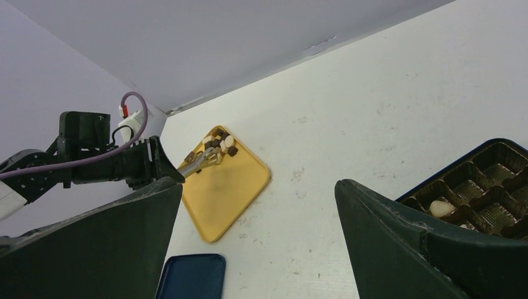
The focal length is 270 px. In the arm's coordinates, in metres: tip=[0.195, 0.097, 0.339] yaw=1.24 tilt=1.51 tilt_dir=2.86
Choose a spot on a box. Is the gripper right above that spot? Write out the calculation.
Box: pixel (491, 187)
Going straight down, the gripper lands at: (392, 278)
Offset right in the image: about 0.151 m
Offset up in the image: about 0.086 m
Image right, in the arm's axes = (cos(yaw), sin(yaw)) = (cos(1.24), sin(1.24)) = (0.325, 0.946)
Image up, in the arm's axes = (-sin(yaw), cos(yaw)) = (-0.946, 0.325)
Move = offset right * image right + offset up * image up = 0.151 * (0.325, 0.946) + 0.086 * (-0.946, 0.325) = (-0.032, 0.171) m
Target = tip + move = (0.195, 0.097) + (-0.032, 0.171) = (0.163, 0.268) m
Length of the move = sqrt((-0.032)^2 + 0.171^2) = 0.174 m
Lined up (within 0.02 m)? 0.174 >= 0.02, so no
